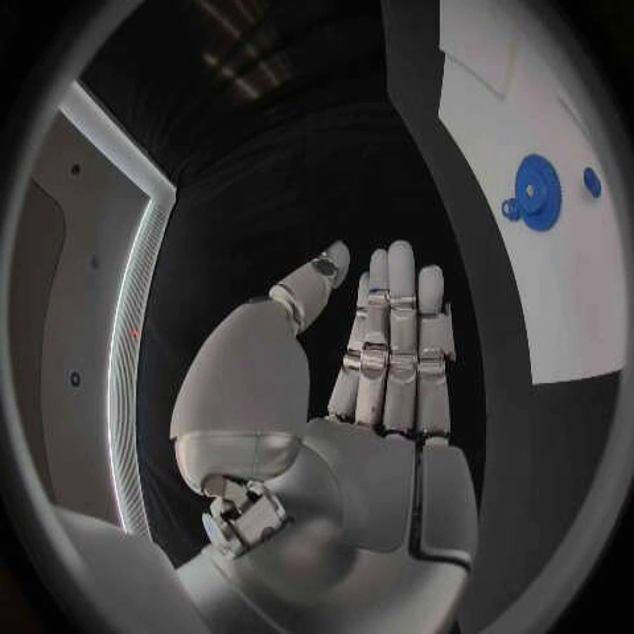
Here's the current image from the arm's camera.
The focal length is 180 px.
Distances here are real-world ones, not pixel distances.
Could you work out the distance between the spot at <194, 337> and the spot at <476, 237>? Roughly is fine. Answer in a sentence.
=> As the crow flies, the spot at <194, 337> to the spot at <476, 237> is 112 cm.
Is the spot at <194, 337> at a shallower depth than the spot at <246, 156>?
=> Yes
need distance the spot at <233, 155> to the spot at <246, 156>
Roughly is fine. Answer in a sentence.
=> A string stretched from the spot at <233, 155> to the spot at <246, 156> would measure 19 cm.
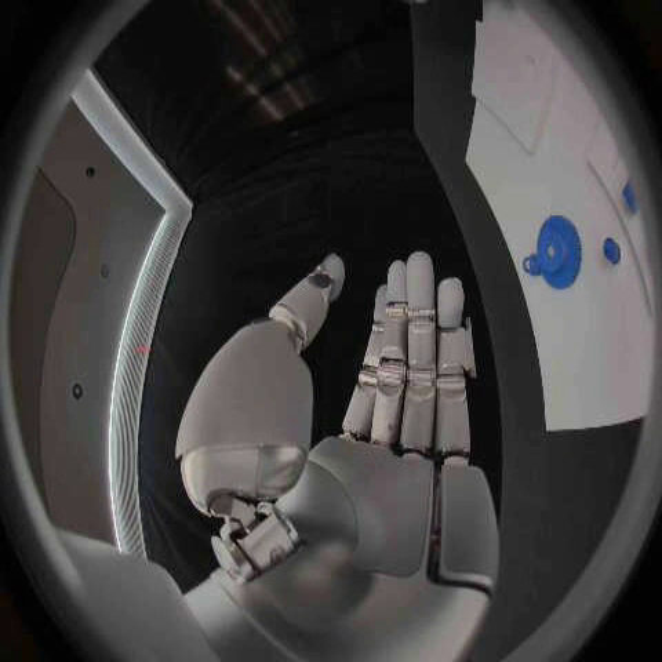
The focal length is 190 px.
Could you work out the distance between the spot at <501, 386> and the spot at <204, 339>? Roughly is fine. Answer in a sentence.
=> As the crow flies, the spot at <501, 386> to the spot at <204, 339> is 117 cm.
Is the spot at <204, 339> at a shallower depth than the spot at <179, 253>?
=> Yes
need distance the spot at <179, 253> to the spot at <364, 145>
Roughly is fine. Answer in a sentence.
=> A string stretched from the spot at <179, 253> to the spot at <364, 145> would measure 159 cm.
